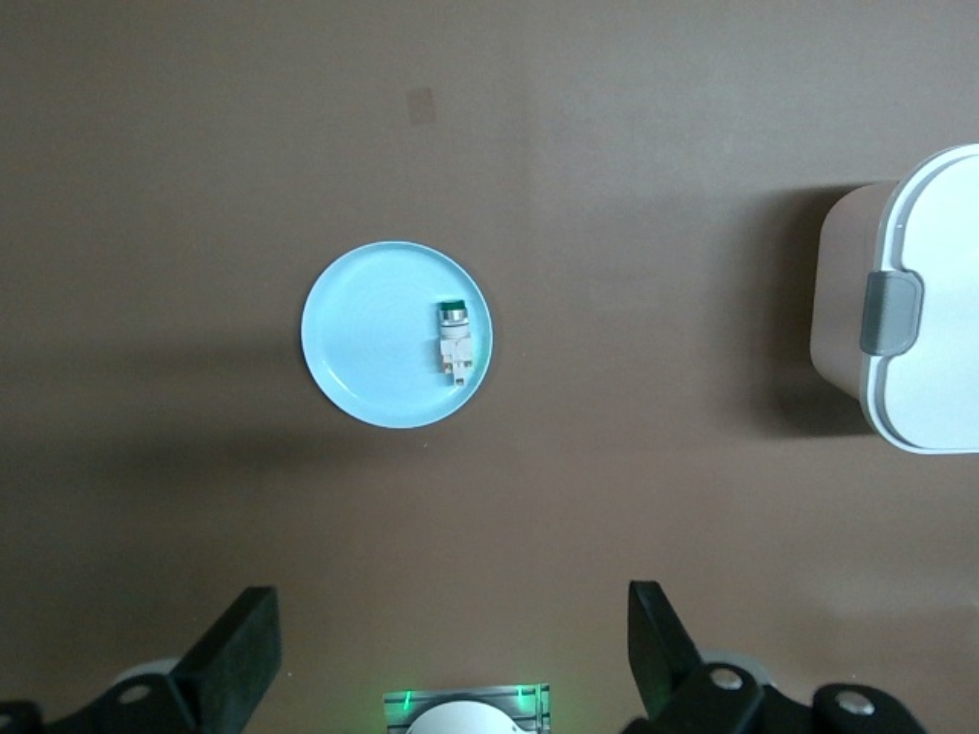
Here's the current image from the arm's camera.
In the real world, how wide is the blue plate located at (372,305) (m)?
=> About 0.18 m
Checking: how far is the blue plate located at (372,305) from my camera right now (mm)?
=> About 580 mm
